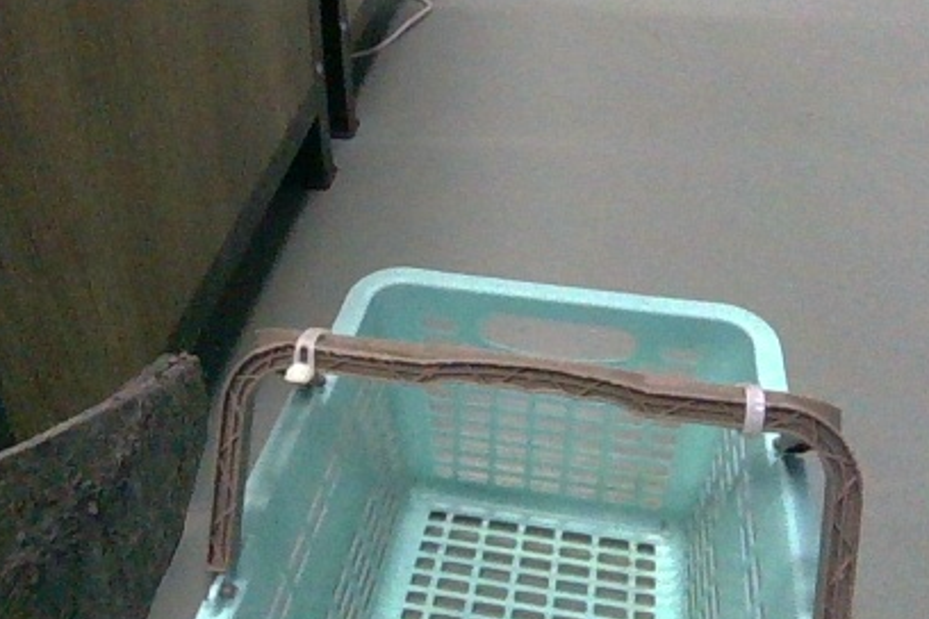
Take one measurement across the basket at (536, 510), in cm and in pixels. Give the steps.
Real size ≈ 27.5 cm
Edges: (217, 496), (859, 496)
Size in the image = 859 − 217 = 642 px
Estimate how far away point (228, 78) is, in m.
0.777
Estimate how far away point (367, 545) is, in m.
0.613
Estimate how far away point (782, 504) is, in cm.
44.1
